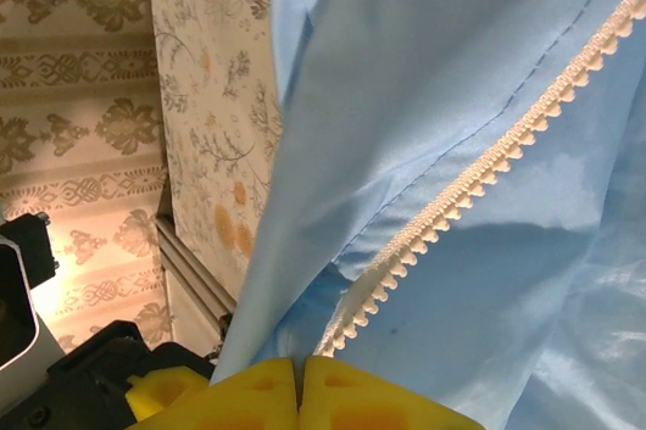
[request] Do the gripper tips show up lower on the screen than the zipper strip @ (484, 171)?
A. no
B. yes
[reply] B. yes
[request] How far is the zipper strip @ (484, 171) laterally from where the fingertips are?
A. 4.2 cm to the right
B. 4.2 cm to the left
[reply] A. 4.2 cm to the right
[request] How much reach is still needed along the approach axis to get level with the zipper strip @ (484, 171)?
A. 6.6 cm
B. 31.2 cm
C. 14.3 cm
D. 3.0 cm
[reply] D. 3.0 cm
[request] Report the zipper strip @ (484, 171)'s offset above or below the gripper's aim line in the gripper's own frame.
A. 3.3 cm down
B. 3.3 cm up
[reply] B. 3.3 cm up
